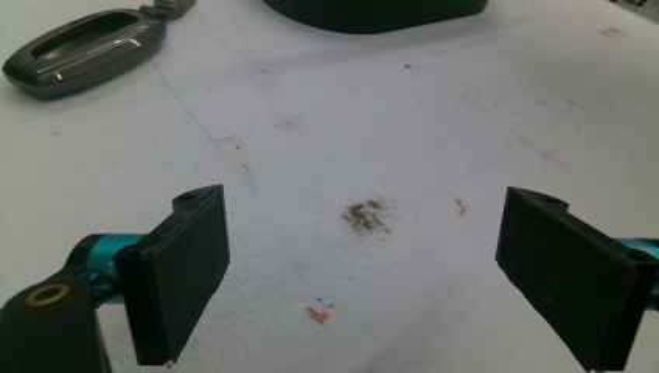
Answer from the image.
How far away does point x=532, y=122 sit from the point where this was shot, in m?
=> 0.25
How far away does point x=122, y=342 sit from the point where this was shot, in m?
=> 0.10
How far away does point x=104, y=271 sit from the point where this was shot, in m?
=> 0.07
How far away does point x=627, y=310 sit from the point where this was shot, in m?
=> 0.06
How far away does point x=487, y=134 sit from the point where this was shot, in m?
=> 0.23
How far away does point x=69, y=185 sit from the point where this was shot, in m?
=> 0.15
